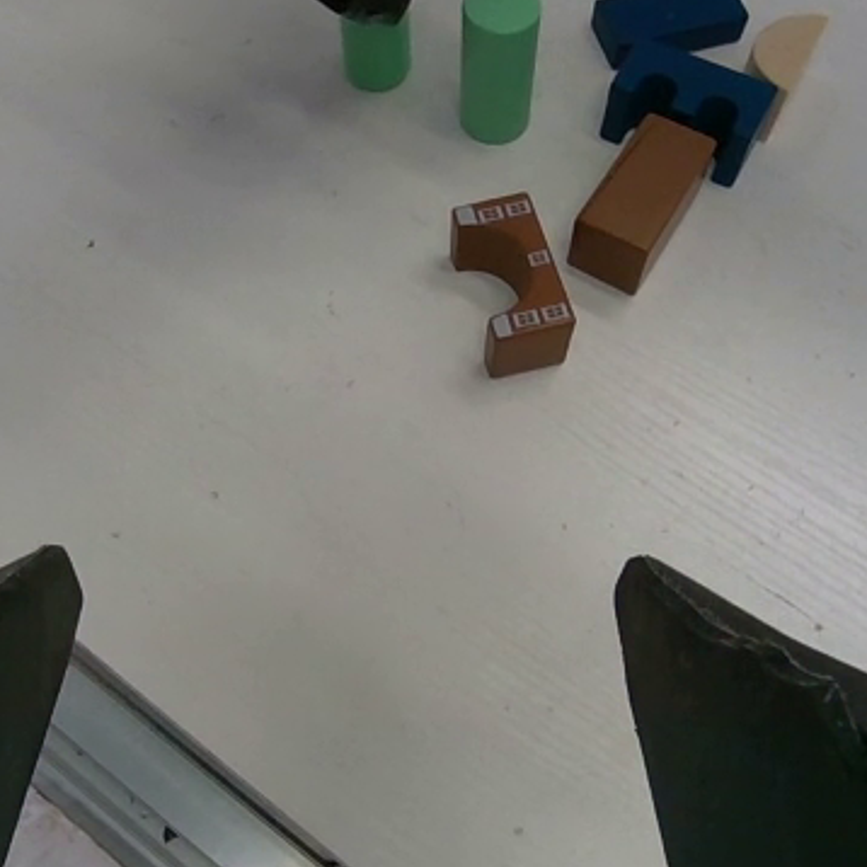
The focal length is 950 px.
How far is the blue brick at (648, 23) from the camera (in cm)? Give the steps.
Real size ~ 6.3 cm
Endpoints: (597, 35), (741, 3)
Apparent size = sqrt((741 - 597)**2 + (35 - 3)**2) = 148 px
Distance from the camera = focal length * real size / apparent size = 950 * 6.3 / 148 = 40.4 cm
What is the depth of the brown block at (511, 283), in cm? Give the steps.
Real size ~ 6.5 cm
Endpoints: (485, 201), (538, 368)
Apparent size = sqrt((538 - 485)**2 + (368 - 201)**2) = 175 px
Distance from the camera = focal length * real size / apparent size = 950 * 6.5 / 175 = 35.3 cm
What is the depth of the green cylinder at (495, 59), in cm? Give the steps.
Real size ~ 2.7 cm
Endpoints: (464, 59), (534, 61)
Apparent size = sqrt((534 - 464)**2 + (61 - 59)**2) = 70 px
Distance from the camera = focal length * real size / apparent size = 950 * 2.7 / 70 = 36.6 cm
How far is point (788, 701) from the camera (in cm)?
9.0
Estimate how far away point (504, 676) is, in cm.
31.6
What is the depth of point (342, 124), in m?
0.408
